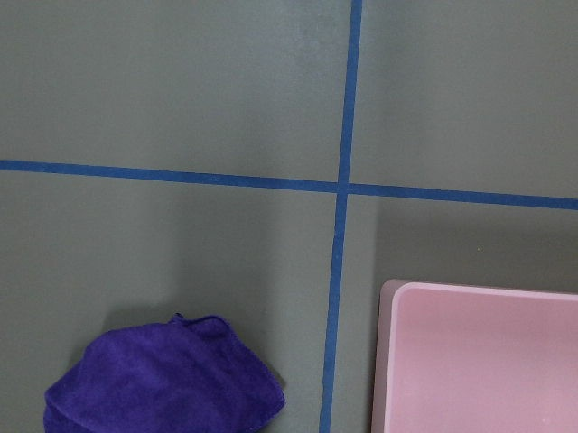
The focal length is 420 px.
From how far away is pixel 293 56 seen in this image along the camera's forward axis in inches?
15.42

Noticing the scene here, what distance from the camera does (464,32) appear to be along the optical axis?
0.38 metres

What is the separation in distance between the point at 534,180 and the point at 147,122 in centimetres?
36.0

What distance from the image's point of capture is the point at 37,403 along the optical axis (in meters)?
0.40

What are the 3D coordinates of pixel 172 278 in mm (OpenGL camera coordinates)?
(-110, -59, -391)

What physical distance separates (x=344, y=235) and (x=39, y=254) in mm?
291

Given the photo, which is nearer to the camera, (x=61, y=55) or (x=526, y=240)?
(x=526, y=240)

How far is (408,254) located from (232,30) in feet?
0.88

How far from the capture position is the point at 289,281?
38.5cm

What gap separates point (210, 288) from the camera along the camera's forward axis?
0.39 meters

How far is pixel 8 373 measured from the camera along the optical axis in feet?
1.30

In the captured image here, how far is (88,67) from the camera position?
40.3 cm

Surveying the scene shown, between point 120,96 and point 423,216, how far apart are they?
0.31 meters

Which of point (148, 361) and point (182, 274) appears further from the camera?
point (182, 274)

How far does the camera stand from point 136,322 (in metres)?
0.39

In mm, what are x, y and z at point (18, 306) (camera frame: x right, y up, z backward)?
(-260, -87, -399)

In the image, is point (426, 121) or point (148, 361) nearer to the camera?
point (148, 361)

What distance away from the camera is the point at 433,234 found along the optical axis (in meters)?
0.38

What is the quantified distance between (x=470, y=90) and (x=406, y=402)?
287mm

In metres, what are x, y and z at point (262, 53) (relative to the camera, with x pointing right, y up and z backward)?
(-0.026, 0.152, -0.393)

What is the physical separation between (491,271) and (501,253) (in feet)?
0.06
